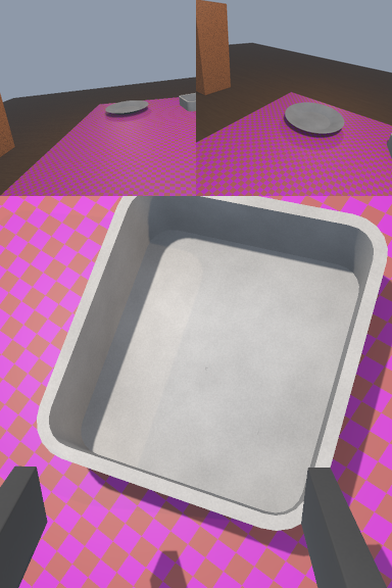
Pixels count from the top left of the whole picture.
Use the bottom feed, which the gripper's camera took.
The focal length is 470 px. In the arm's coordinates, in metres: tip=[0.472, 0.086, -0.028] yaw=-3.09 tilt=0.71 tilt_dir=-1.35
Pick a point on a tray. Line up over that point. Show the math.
Tray: at (216, 350)
Going straight down, the gripper lands at: (196, 497)
Offset right in the image ≈ 0.004 m
Offset up in the image ≈ 0.070 m
Image right, in the arm's axes = (cos(yaw), sin(yaw)) = (cos(-3.09), sin(-3.09)) = (-0.999, -0.052)
Image up, in the arm's axes = (-sin(yaw), cos(yaw)) = (0.052, -0.999)
Move = offset right × image right + offset up × image up = 0.004 × (-0.999, -0.052) + 0.070 × (0.052, -0.999) = (0.000, -0.070) m
Target = tip + move = (0.472, 0.086) + (0.000, -0.070) = (0.472, 0.016) m
Length of the move = √(0.000² + (-0.070)²) = 0.070 m
Already lined up (within 0.02 m)? 0.070 ≥ 0.02, so no
